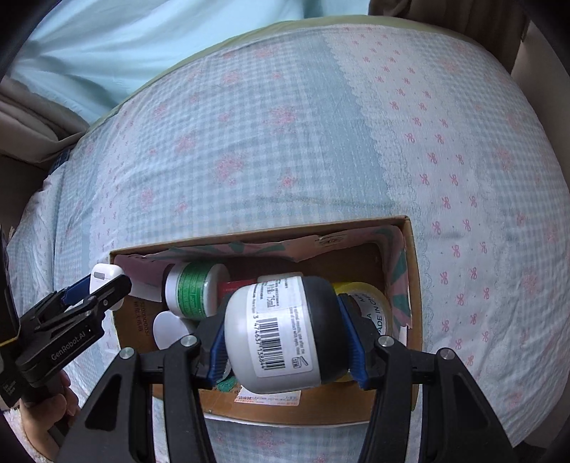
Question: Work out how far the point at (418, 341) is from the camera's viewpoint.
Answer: I'd say 0.129 m.

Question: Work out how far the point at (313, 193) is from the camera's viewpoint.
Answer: I'd say 0.254 m.

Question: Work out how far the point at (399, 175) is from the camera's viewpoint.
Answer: I'd say 0.233 m.

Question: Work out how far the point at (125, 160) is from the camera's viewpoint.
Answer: I'd say 0.360 m.

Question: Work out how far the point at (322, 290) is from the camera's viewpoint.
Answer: I'd say 0.087 m.

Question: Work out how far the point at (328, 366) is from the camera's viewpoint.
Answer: I'd say 0.073 m.

